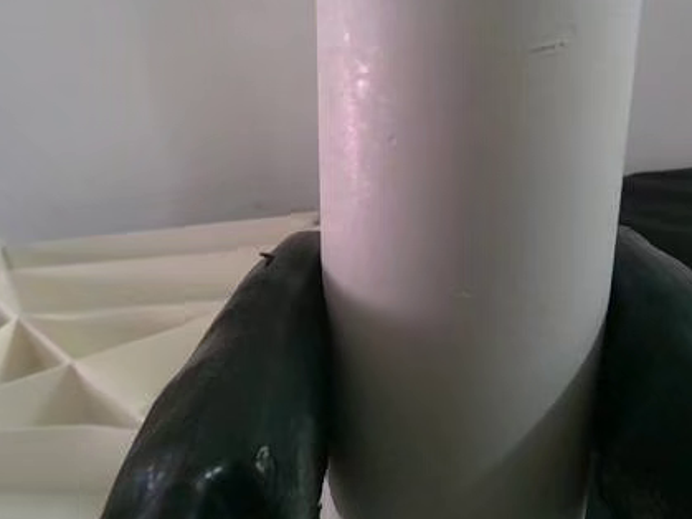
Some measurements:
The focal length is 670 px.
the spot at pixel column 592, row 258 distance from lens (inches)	2.7
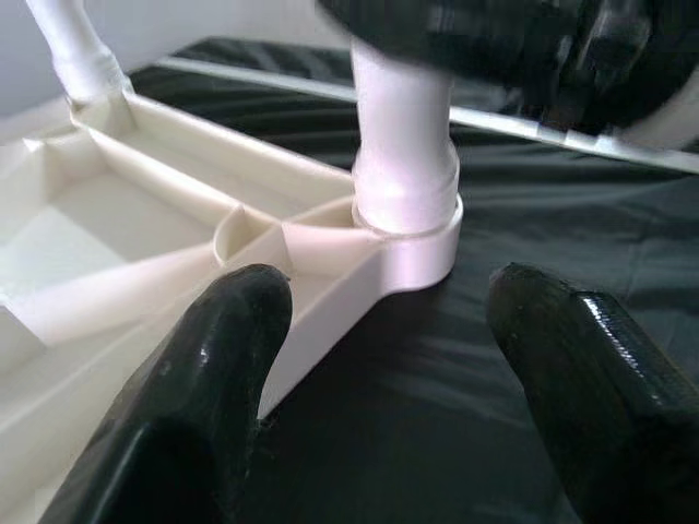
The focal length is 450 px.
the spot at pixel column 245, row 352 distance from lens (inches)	2.8
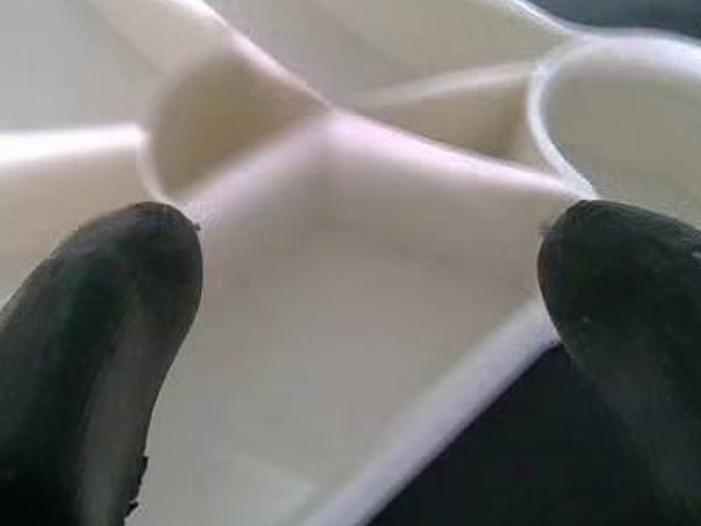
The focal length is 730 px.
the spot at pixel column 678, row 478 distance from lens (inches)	2.9
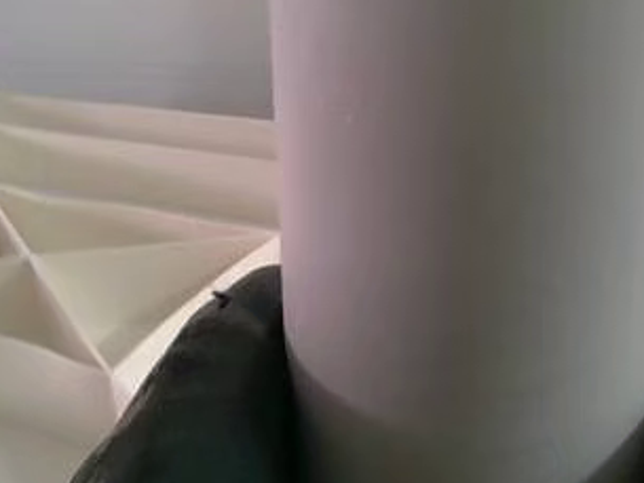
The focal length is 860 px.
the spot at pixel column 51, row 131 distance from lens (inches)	19.0
